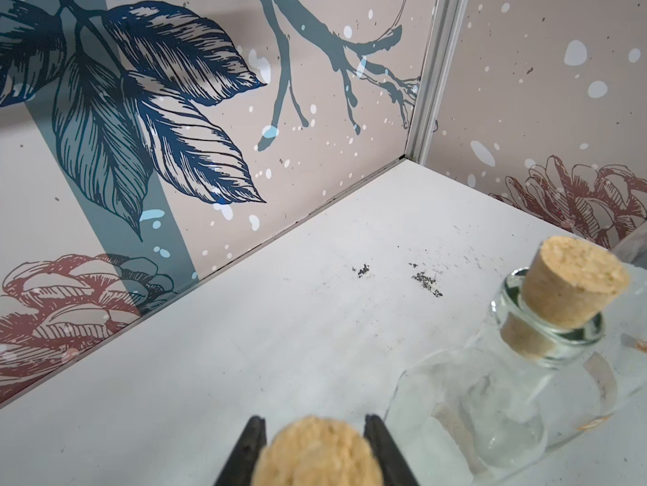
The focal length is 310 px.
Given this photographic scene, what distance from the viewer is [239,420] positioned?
1.024 feet

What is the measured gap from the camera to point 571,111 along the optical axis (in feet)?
1.76

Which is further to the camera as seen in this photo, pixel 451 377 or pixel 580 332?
pixel 451 377

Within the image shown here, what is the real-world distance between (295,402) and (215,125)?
0.32 m

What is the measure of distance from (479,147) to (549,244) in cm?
65.8

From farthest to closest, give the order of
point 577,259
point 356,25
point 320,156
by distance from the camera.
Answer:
point 320,156 > point 356,25 > point 577,259

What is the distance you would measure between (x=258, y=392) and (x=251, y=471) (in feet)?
0.94

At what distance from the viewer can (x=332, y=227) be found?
0.54m

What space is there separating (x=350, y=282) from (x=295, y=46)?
0.31 metres

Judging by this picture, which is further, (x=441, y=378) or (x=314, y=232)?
(x=314, y=232)

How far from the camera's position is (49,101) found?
26.6cm

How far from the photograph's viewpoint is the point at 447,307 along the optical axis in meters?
0.43

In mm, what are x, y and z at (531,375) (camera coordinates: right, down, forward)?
(73, 44, 112)

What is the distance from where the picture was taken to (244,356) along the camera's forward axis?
1.189ft

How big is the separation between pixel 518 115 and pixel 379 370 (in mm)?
520

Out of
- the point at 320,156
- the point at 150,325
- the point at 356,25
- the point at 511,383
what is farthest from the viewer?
the point at 320,156

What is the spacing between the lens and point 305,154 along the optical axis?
1.741 feet

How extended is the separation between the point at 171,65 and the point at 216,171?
0.416 ft

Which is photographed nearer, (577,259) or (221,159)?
(577,259)

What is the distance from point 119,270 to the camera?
0.37m

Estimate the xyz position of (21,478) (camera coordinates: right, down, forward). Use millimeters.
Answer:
(-271, 198, 267)

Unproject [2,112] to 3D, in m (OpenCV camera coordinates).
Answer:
(-0.262, -0.099, 0.248)

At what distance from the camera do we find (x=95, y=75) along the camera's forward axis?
28.3cm
